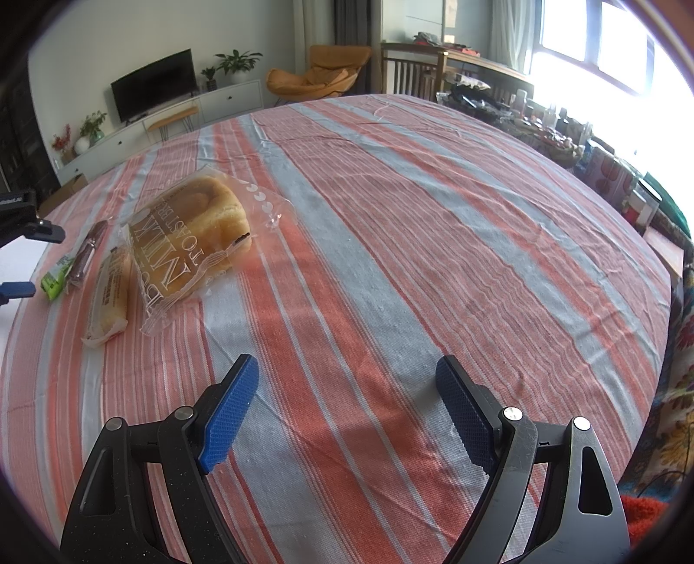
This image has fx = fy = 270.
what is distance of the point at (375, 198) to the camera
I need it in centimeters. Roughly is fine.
That's 21 cm.
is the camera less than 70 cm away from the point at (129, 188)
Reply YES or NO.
YES
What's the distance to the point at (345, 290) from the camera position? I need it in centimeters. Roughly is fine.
The camera is 15 cm from the point at (345, 290).
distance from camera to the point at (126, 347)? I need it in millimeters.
Depth: 123 mm.
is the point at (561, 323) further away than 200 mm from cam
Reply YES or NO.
NO
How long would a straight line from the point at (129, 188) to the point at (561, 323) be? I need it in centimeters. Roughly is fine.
~49 cm
